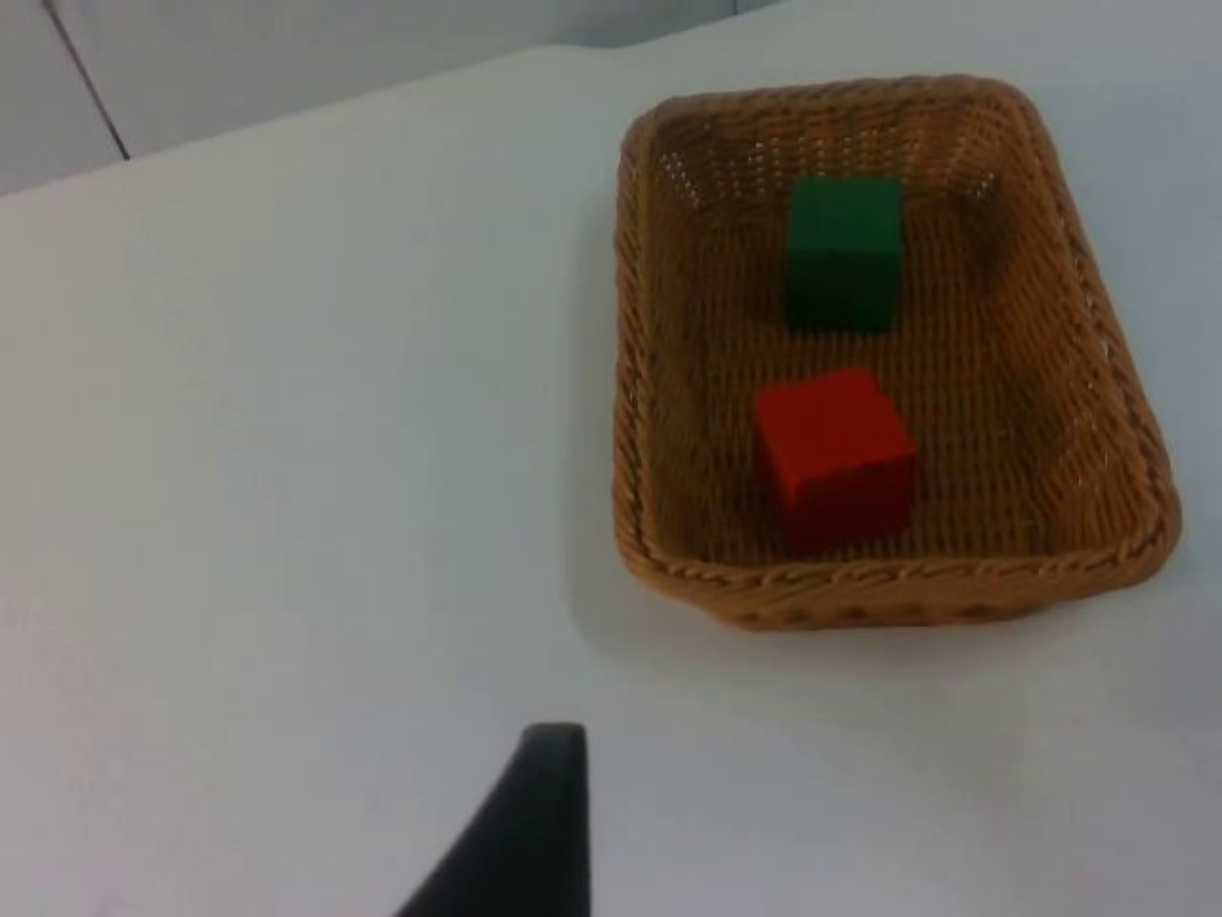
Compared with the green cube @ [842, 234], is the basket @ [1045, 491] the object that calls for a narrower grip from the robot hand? no
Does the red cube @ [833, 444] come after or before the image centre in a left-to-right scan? after
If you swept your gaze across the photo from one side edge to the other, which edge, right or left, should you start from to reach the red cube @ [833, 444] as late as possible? left
